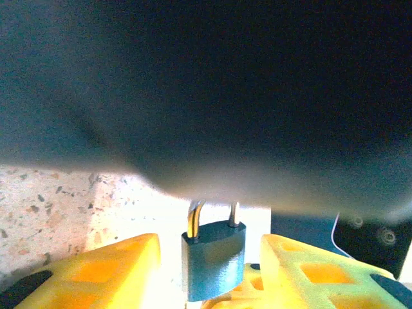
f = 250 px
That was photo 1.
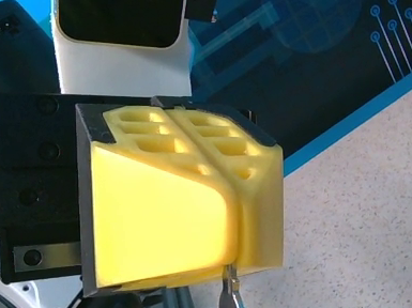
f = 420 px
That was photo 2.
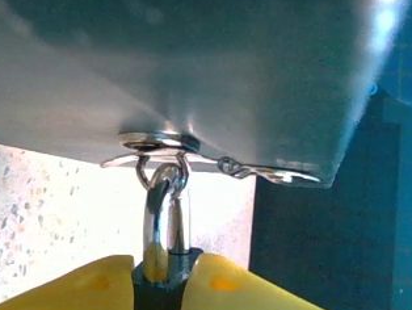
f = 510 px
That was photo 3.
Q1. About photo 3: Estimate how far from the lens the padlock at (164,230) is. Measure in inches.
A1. 3.5

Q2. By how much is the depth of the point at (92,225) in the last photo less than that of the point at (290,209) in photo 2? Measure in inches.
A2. 16.9

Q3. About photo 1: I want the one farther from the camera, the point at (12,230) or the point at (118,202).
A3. point at (118,202)

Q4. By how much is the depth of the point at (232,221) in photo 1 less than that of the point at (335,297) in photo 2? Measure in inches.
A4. 13.1

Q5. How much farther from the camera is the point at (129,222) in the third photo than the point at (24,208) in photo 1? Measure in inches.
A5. 6.1

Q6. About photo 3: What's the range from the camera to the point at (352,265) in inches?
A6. 26.8

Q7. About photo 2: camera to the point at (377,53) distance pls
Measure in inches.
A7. 30.0

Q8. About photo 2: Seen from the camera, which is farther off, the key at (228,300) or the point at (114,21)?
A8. point at (114,21)

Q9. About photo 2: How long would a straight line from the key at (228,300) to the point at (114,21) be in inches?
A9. 4.0

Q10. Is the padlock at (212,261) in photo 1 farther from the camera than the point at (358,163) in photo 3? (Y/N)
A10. N

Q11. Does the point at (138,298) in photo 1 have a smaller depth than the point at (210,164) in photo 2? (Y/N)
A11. Y

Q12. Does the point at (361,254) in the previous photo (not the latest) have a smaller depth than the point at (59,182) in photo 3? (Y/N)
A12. N

